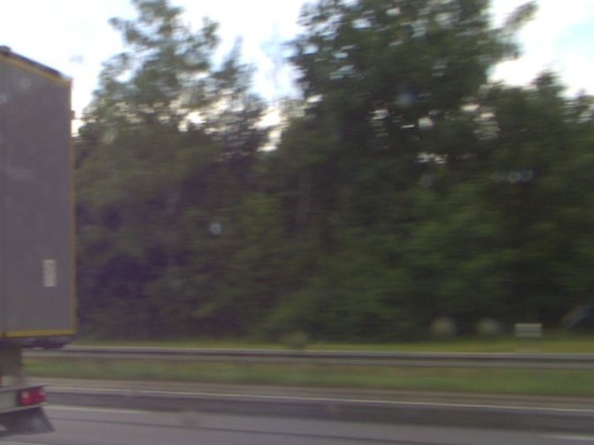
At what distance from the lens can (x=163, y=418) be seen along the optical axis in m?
12.5

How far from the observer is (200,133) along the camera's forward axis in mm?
36352

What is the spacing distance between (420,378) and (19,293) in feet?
46.4

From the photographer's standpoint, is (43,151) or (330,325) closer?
(43,151)

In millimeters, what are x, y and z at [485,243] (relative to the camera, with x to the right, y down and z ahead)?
(5900, 750, 30346)

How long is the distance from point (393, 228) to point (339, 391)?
13.1 metres

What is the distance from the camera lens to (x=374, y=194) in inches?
1263

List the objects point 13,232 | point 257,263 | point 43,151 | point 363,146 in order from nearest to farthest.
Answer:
point 13,232 → point 43,151 → point 257,263 → point 363,146

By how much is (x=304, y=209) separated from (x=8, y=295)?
28.6 m

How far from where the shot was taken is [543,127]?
31.7 m

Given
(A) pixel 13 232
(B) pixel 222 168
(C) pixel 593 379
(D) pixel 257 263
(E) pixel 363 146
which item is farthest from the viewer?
(B) pixel 222 168

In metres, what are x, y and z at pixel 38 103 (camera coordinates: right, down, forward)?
(-2.19, -1.00, 7.27)

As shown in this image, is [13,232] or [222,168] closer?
[13,232]

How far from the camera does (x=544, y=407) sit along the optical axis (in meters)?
15.9

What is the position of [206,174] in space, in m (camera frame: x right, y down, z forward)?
(-3.89, -1.98, 37.50)

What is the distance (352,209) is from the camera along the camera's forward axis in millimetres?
31828

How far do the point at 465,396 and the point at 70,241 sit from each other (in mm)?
12067

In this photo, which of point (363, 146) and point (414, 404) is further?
point (363, 146)

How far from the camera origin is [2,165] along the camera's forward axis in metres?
6.72

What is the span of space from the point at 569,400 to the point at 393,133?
17.4 meters

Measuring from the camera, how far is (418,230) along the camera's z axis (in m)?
30.5

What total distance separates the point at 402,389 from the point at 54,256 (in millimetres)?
12908

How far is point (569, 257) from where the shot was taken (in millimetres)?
33464
